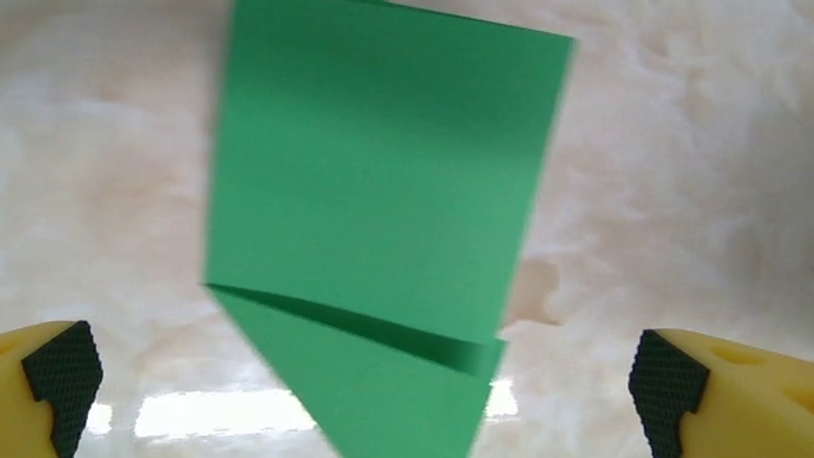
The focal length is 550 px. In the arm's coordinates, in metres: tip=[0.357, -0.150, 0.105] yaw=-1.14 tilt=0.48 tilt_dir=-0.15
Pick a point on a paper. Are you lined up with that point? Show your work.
Paper: pixel (384, 164)
Where the gripper would land: (294, 246)
Error right in the picture ≈ 0.026 m
Error up in the picture ≈ 0.027 m
Picture right, in the arm's axes = (cos(yaw), sin(yaw)) = (cos(-1.14), sin(-1.14)) = (0.418, -0.909)
Picture up, in the arm's axes = (-sin(yaw), cos(yaw)) = (0.909, 0.418)
Move = error right * picture right + error up * picture up = 0.026 * (0.418, -0.909) + 0.027 * (0.909, 0.418) = (0.035, -0.012) m
Target = tip + move = (0.357, -0.150) + (0.035, -0.012) = (0.392, -0.162) m
Length of the move = sqrt(0.035^2 + (-0.012)^2) = 0.037 m
Lined up (within 0.02 m)? 0.037 >= 0.02, so no
